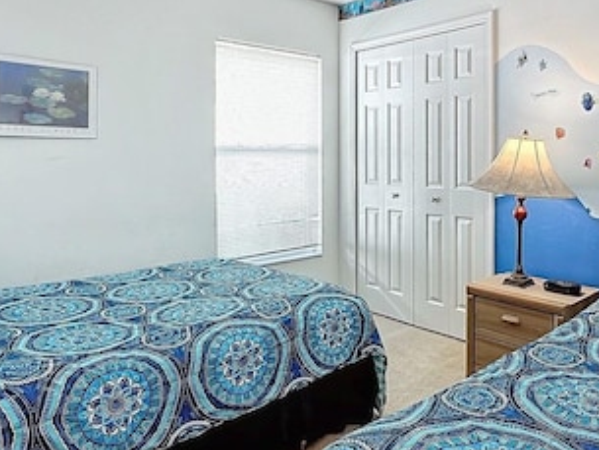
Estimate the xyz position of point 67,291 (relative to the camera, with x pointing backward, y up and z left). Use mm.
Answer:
(-2816, -286, 1057)

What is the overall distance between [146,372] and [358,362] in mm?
947

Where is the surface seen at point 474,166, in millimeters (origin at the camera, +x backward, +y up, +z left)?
(-3378, 382, -1120)

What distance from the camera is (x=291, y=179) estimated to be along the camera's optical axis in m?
4.14

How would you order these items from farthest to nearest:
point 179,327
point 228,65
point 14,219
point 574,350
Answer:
point 228,65 > point 14,219 > point 179,327 > point 574,350

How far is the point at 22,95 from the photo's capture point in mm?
3010

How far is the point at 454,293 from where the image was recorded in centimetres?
362

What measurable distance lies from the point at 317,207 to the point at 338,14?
5.00 feet

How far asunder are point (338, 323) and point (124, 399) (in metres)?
0.91

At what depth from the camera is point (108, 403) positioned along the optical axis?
1.95 meters

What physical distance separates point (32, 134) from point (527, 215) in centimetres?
273

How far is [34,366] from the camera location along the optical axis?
192 centimetres

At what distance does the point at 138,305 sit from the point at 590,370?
181 centimetres

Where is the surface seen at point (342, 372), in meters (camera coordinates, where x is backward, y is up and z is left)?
(-2.51, -0.62, -0.21)

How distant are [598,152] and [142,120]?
2595mm

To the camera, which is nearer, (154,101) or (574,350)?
(574,350)

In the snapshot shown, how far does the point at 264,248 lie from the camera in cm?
406

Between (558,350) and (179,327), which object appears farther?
(179,327)

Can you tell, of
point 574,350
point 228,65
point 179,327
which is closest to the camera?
point 574,350

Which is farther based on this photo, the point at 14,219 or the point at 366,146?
the point at 366,146

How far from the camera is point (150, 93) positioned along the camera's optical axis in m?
3.40

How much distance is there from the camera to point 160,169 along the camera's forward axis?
11.5ft

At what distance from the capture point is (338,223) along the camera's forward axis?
440 cm
